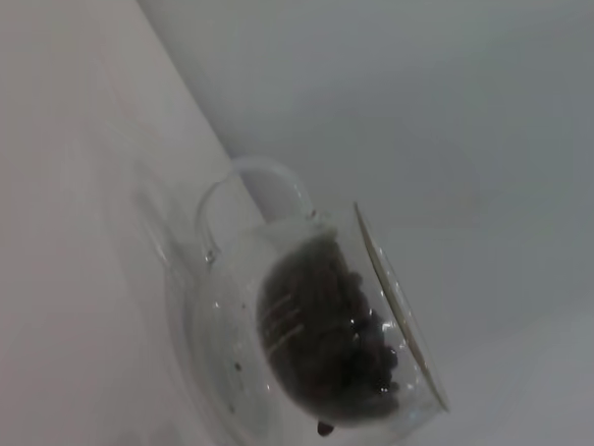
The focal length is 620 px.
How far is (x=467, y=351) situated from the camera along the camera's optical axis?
57.4 cm

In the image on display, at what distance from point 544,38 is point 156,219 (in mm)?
306

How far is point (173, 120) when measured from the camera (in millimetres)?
376

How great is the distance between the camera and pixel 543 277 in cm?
53.9

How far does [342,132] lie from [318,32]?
0.245ft

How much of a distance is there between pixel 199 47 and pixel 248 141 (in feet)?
0.244

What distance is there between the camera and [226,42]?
418 mm

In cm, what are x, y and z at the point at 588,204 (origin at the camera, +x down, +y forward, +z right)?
(-1.5, 50.6, 23.3)

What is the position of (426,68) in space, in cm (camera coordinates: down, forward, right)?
(-10.8, 44.2, 9.1)

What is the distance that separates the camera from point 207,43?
41.7 centimetres

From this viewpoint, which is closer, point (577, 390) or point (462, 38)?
point (462, 38)

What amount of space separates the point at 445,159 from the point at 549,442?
35.0 cm

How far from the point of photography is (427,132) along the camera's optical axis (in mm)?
465

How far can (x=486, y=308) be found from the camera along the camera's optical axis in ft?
1.805

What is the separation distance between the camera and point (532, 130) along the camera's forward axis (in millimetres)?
472

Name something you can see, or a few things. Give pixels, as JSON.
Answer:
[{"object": "glass", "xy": [313, 343]}]
